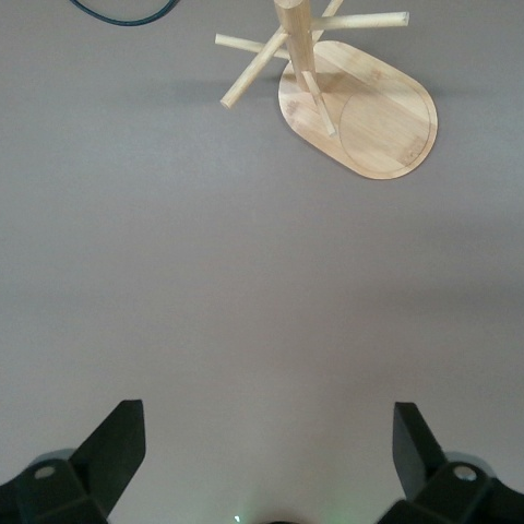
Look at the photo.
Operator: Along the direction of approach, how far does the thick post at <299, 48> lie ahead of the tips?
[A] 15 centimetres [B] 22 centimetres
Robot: [B] 22 centimetres
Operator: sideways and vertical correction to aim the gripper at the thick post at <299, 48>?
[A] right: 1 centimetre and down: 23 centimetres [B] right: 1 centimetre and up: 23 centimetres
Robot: [B] right: 1 centimetre and up: 23 centimetres
